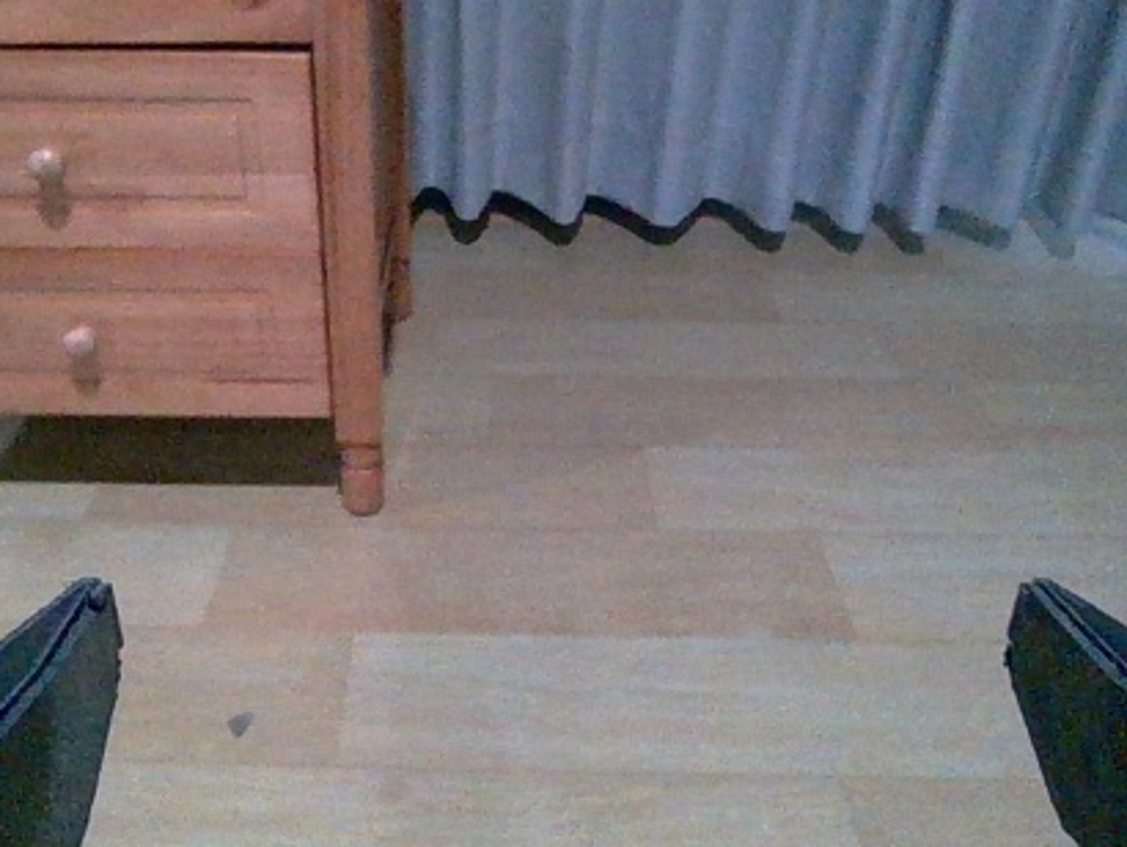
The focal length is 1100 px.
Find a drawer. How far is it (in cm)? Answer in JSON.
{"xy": [6, 149], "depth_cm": 77.3}
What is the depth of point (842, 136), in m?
1.234
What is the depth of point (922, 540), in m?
0.941
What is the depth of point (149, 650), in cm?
82.6
